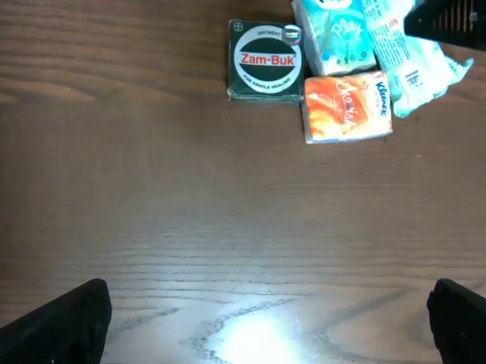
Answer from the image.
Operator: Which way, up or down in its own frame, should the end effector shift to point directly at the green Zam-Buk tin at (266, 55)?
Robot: Up.
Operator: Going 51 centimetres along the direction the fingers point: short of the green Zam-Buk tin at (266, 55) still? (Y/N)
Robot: N.
